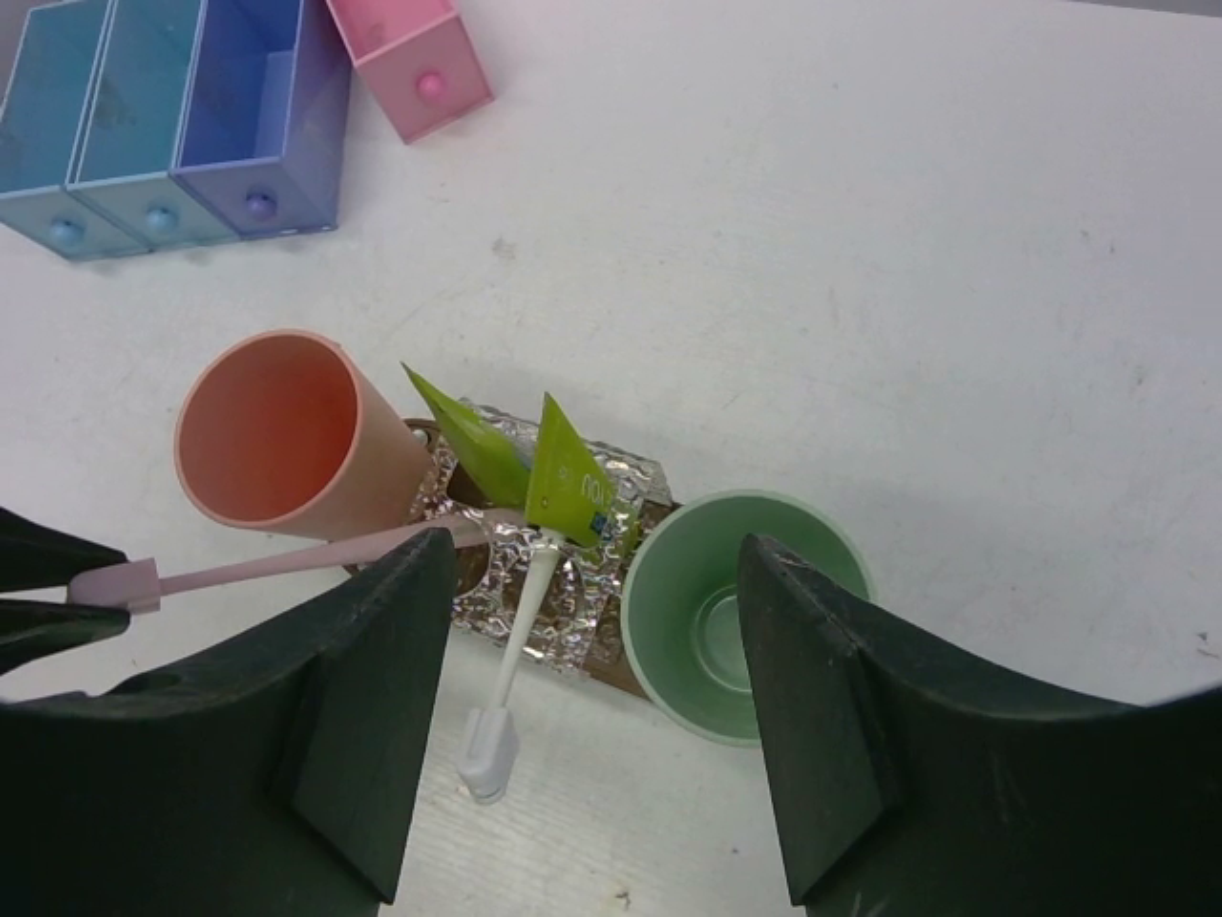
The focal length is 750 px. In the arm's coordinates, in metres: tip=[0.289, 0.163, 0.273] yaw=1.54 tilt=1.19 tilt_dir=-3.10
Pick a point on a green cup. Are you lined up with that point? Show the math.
Green cup: pixel (680, 602)
Going straight down, the gripper lands at: (684, 637)
Offset right in the image: about -0.001 m
Offset up in the image: about 0.015 m
Image right, in the arm's axes = (cos(yaw), sin(yaw)) = (cos(1.54), sin(1.54)) = (0.031, 1.000)
Image up, in the arm's axes = (-sin(yaw), cos(yaw)) = (-1.000, 0.031)
Move = offset right * image right + offset up * image up = -0.001 * (0.031, 1.000) + 0.015 * (-1.000, 0.031) = (-0.015, -0.001) m
Goal = tip + move = (0.289, 0.163) + (-0.015, -0.001) = (0.274, 0.162) m
Length of the move = sqrt((-0.015)^2 + (-0.001)^2) = 0.015 m
Lined up (within 0.02 m)? 0.015 < 0.02, so yes
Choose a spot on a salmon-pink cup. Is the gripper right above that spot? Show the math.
Salmon-pink cup: pixel (291, 447)
Going straight down, the gripper lands at: (684, 637)
Offset right in the image: about -0.195 m
Offset up in the image: about 0.094 m
Image right, in the arm's axes = (cos(yaw), sin(yaw)) = (cos(1.54), sin(1.54)) = (0.031, 1.000)
Image up, in the arm's axes = (-sin(yaw), cos(yaw)) = (-1.000, 0.031)
Move = offset right * image right + offset up * image up = -0.195 * (0.031, 1.000) + 0.094 * (-1.000, 0.031) = (-0.100, -0.192) m
Goal = tip + move = (0.289, 0.163) + (-0.100, -0.192) = (0.189, -0.029) m
Length of the move = sqrt((-0.100)^2 + (-0.192)^2) = 0.216 m
Lined up (within 0.02 m)? 0.216 >= 0.02, so no
